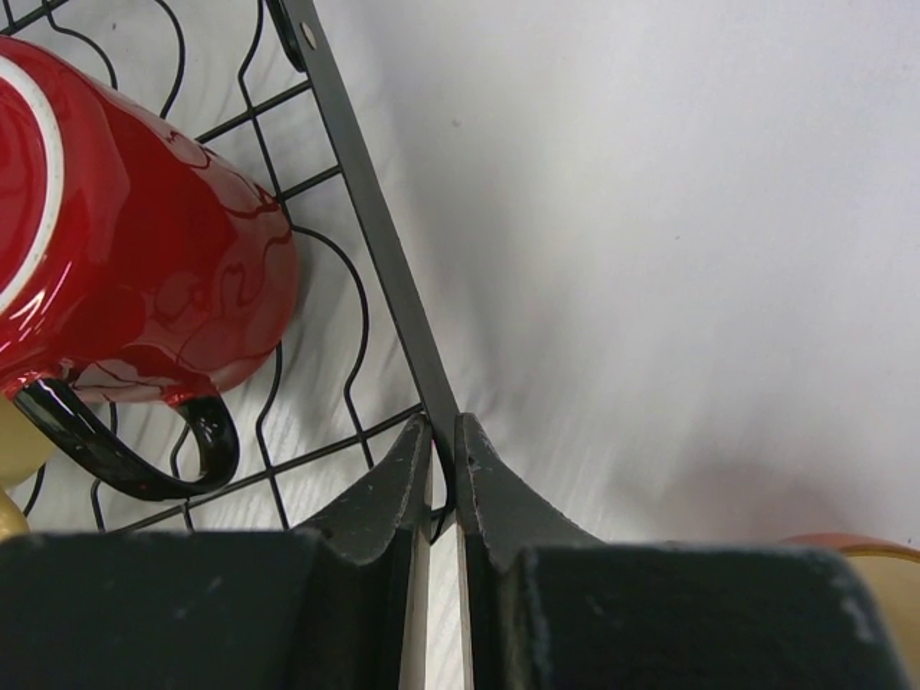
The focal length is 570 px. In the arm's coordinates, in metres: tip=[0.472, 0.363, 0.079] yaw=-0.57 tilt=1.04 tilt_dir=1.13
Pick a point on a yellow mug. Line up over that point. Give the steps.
Yellow mug: pixel (26, 449)
Spot straight below the gripper: (481, 428)
Error right in the image: about -0.168 m
Error up in the image: about -0.009 m
Image right, in the arm's axes = (cos(yaw), sin(yaw)) = (cos(-0.57), sin(-0.57)) = (0.842, -0.540)
Image up, in the arm's axes = (-sin(yaw), cos(yaw)) = (0.540, 0.842)
Move = error right * image right + error up * image up = -0.168 * (0.842, -0.540) + (-0.009) * (0.540, 0.842) = (-0.146, 0.083) m
New position = tip + move = (0.472, 0.363) + (-0.146, 0.083) = (0.326, 0.446) m
Distance to move = sqrt((-0.146)^2 + 0.083^2) = 0.168 m
Already lined up (within 0.02 m)? 0.168 >= 0.02, so no
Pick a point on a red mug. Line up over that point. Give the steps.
Red mug: pixel (148, 259)
Spot straight below the gripper: (481, 428)
Error right in the image: about -0.067 m
Error up in the image: about 0.039 m
Image right, in the arm's axes = (cos(yaw), sin(yaw)) = (cos(-0.57), sin(-0.57)) = (0.842, -0.540)
Image up, in the arm's axes = (-sin(yaw), cos(yaw)) = (0.540, 0.842)
Move = error right * image right + error up * image up = -0.067 * (0.842, -0.540) + 0.039 * (0.540, 0.842) = (-0.035, 0.069) m
New position = tip + move = (0.472, 0.363) + (-0.035, 0.069) = (0.437, 0.432) m
Distance to move = sqrt((-0.035)^2 + 0.069^2) = 0.077 m
Already lined up (within 0.02 m)? 0.077 >= 0.02, so no
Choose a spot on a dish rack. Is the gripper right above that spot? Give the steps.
Dish rack: pixel (282, 122)
Spot straight below the gripper: (481, 428)
Error right in the image: about -0.083 m
Error up in the image: about 0.125 m
Image right, in the arm's axes = (cos(yaw), sin(yaw)) = (cos(-0.57), sin(-0.57)) = (0.842, -0.540)
Image up, in the arm's axes = (-sin(yaw), cos(yaw)) = (0.540, 0.842)
Move = error right * image right + error up * image up = -0.083 * (0.842, -0.540) + 0.125 * (0.540, 0.842) = (-0.002, 0.150) m
New position = tip + move = (0.472, 0.363) + (-0.002, 0.150) = (0.470, 0.513) m
Distance to move = sqrt((-0.002)^2 + 0.150^2) = 0.150 m
Lined up (within 0.02 m)? 0.150 >= 0.02, so no
